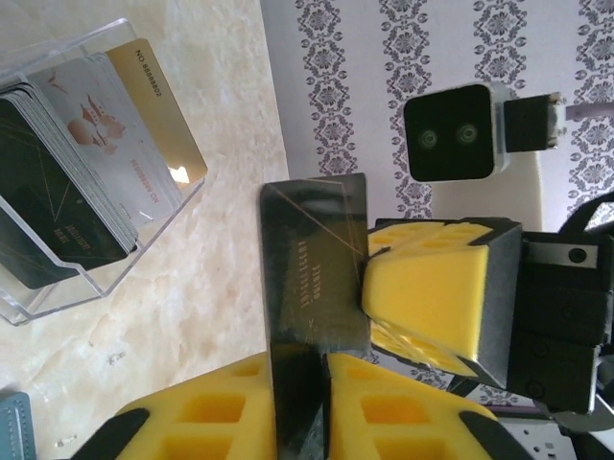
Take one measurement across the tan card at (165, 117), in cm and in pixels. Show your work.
Real size ≈ 8.3 cm
Opposite edges: (125, 44), (198, 178)
Apparent size = √((198 − 125)² + (178 − 44)²) = 153 px
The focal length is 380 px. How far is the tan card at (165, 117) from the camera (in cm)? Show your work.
Distance from the camera = focal length × real size / apparent size = 380 × 8.3 / 153 = 20.6 cm
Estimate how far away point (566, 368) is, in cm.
13.6
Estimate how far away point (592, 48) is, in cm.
52.9
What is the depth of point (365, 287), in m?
0.110
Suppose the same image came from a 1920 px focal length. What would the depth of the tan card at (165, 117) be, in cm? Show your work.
Distance from the camera = focal length × real size / apparent size = 1920 × 8.3 / 153 = 104.2 cm
